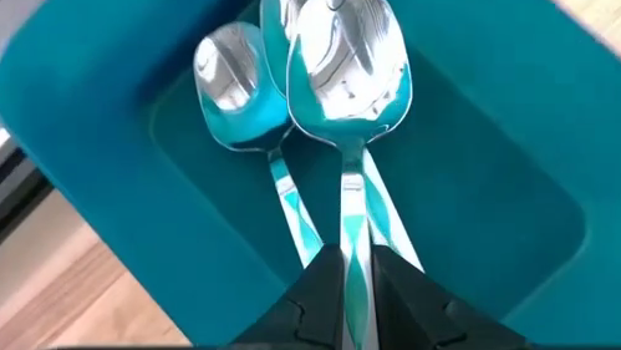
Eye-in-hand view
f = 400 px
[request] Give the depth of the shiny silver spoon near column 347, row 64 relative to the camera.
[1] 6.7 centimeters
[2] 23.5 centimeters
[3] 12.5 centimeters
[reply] [3]
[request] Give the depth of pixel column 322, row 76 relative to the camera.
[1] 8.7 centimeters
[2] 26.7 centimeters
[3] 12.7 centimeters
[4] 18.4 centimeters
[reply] [3]
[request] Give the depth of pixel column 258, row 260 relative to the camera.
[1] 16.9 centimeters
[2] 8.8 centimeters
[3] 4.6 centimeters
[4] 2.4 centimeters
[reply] [1]
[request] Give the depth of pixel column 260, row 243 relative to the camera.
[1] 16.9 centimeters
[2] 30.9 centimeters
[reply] [1]
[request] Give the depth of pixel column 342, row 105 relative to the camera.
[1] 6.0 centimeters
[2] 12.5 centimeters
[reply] [2]
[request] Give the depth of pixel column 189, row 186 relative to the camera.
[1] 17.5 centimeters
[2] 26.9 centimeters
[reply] [1]
